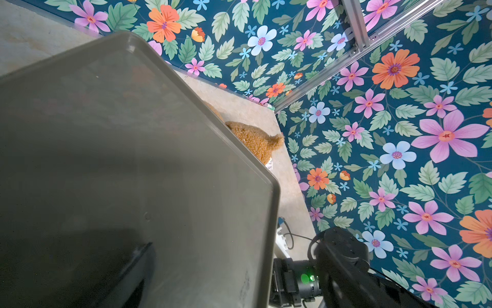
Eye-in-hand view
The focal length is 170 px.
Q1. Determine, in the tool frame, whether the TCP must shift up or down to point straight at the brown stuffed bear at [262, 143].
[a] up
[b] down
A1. b

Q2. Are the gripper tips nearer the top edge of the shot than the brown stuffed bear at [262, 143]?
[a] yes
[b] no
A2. b

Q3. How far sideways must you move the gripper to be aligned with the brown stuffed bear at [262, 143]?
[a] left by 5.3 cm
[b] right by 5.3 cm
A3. b

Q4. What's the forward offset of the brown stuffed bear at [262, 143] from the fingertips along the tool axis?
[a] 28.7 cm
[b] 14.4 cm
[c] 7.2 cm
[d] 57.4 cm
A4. a

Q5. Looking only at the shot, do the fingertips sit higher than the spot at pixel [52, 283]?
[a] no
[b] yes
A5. b

